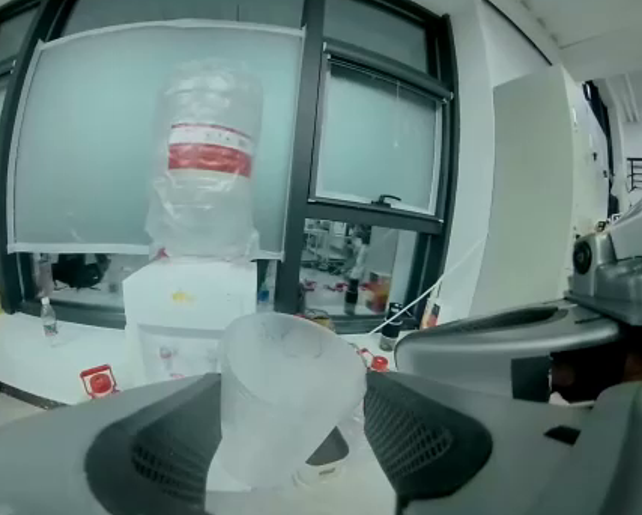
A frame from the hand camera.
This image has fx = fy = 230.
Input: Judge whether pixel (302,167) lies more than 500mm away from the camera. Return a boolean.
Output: true
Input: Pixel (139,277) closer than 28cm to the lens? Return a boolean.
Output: false
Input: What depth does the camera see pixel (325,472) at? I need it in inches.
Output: 20.0in
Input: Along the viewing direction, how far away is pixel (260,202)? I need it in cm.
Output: 103.4cm
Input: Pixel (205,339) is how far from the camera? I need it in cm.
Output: 45.0cm
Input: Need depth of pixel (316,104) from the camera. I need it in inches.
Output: 37.9in
